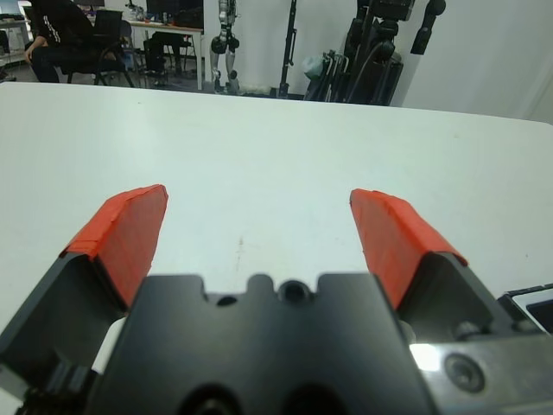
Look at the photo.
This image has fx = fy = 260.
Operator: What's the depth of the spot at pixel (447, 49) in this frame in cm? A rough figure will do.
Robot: 222
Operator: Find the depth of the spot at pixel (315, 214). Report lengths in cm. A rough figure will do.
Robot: 25
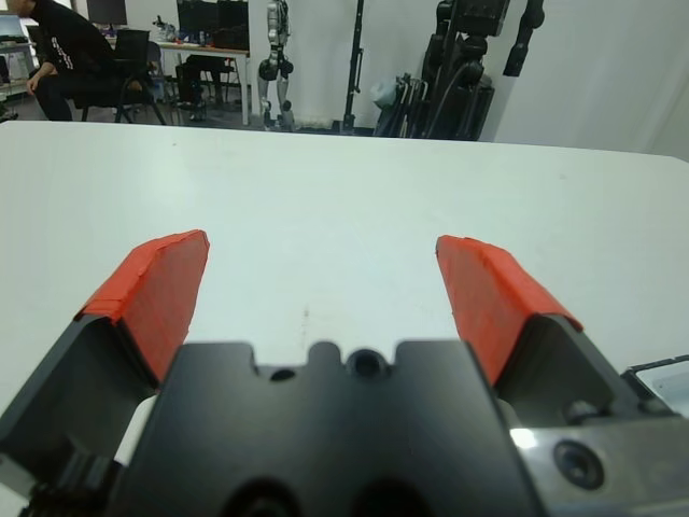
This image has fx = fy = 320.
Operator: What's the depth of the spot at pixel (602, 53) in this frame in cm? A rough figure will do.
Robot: 209
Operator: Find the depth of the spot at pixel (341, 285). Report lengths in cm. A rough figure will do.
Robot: 24
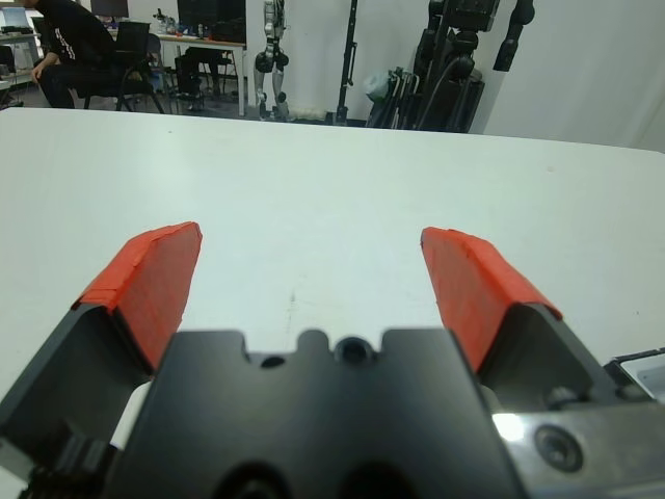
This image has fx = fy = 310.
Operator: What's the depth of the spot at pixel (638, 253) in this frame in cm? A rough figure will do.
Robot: 32
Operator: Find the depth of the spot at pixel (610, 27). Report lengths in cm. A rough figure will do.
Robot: 195
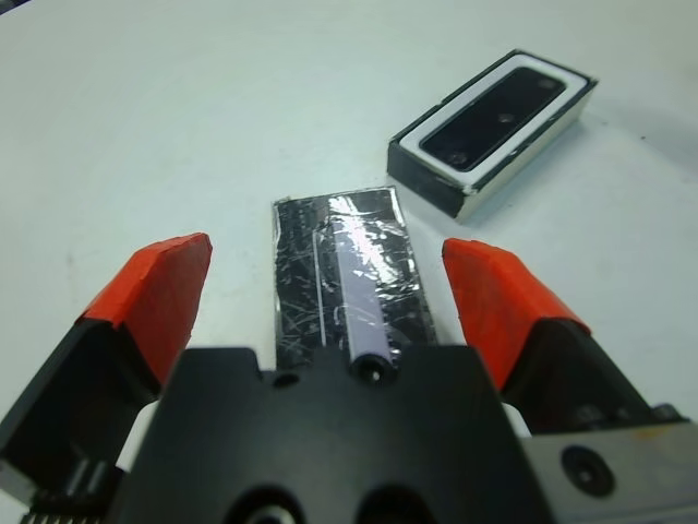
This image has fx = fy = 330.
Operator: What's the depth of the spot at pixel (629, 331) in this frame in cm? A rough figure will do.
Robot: 13
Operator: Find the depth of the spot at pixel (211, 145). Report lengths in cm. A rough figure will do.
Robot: 21
